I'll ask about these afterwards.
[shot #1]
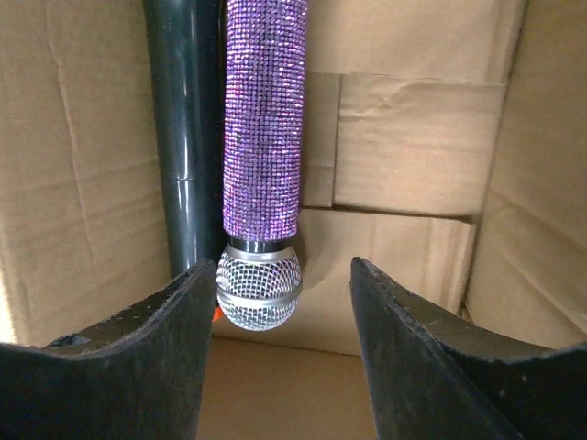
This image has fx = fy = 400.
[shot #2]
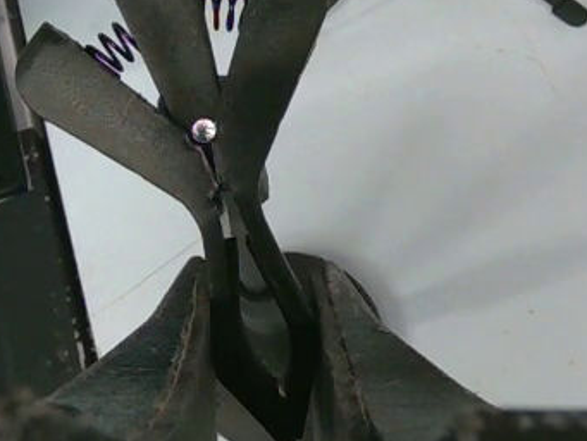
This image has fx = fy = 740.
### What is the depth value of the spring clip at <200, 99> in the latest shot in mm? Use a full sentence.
Along the camera's viewing axis, the spring clip at <200, 99> in the latest shot is 119 millimetres out.

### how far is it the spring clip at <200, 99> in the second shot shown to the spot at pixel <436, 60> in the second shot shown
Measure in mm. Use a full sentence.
The direct distance between the spring clip at <200, 99> in the second shot shown and the spot at pixel <436, 60> in the second shot shown works out to 375 millimetres.

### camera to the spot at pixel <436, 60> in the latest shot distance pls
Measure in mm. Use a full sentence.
The z-distance from the camera to the spot at pixel <436, 60> in the latest shot is 470 millimetres.

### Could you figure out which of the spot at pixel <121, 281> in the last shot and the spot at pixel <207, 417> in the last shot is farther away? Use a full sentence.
In terms of distance to the camera, between the spot at pixel <121, 281> in the last shot and the spot at pixel <207, 417> in the last shot the larger belongs to the spot at pixel <121, 281> in the last shot.

